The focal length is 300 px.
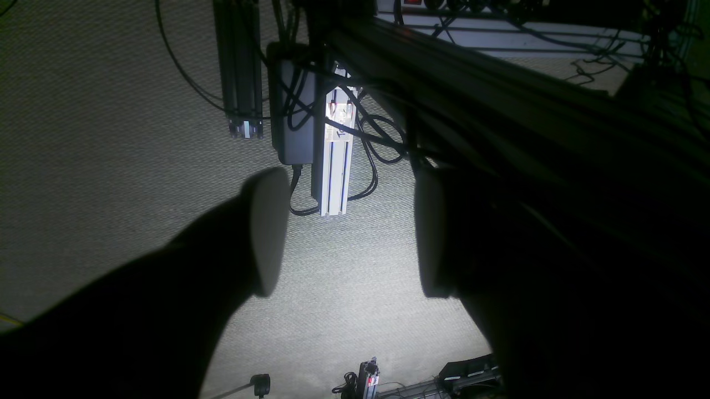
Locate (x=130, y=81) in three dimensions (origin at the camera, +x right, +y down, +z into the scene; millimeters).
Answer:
(-425, -223, 549)

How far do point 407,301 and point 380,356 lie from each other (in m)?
0.358

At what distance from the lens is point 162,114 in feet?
1.942

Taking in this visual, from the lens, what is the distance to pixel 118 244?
0.729 m

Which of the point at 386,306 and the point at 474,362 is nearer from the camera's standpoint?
the point at 386,306

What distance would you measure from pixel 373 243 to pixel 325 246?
14.4cm

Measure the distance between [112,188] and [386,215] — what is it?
2.131 feet

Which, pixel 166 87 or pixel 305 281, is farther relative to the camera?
pixel 305 281

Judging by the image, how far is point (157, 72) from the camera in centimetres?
55.0

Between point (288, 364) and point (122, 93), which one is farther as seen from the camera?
point (288, 364)

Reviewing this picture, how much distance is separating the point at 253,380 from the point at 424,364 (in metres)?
0.777

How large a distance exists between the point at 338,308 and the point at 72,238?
2.455 ft

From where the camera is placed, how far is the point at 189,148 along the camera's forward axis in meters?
0.638

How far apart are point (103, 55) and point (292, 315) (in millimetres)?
836

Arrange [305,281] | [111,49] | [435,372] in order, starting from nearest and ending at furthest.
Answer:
1. [111,49]
2. [305,281]
3. [435,372]

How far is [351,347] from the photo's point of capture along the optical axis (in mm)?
1206

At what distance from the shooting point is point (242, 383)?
117.6 cm

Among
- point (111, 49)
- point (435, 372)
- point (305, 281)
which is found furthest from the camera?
point (435, 372)

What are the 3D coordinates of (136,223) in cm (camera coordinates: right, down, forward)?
(-53.0, 4.8, 70.7)

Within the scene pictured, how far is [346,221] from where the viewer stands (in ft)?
2.756

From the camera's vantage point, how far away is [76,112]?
55.6 cm

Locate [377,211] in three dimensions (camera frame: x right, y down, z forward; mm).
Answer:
(46, 24, 844)

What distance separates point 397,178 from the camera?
0.799m
